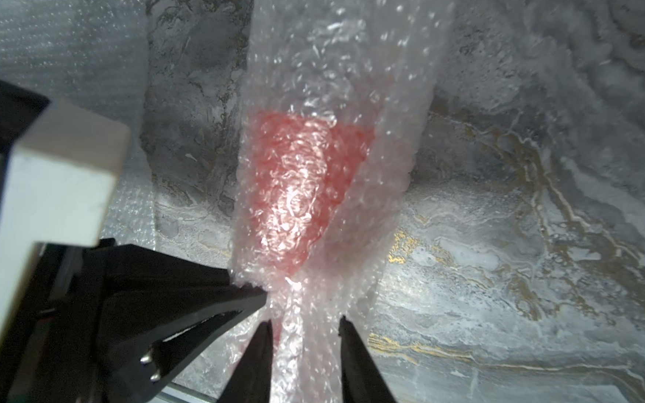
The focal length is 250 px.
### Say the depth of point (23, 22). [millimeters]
265

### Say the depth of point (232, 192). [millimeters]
224

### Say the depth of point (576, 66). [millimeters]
153

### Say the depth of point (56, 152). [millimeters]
66

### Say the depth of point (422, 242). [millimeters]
188

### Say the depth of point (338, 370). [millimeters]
169

